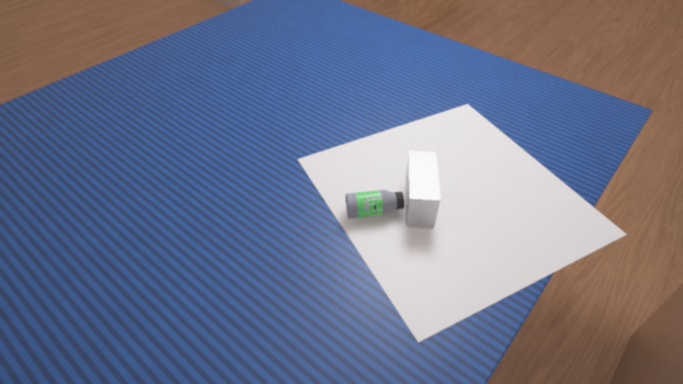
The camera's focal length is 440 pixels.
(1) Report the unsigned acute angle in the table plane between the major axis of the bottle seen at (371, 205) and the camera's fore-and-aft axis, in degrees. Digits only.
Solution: 83
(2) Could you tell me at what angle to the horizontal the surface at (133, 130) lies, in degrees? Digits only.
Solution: 0
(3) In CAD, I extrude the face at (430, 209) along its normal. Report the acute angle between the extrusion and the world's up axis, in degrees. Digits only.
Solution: 90
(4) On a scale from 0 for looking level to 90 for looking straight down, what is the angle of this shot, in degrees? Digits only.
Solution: 45
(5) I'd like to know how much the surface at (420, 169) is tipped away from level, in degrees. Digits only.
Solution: 0
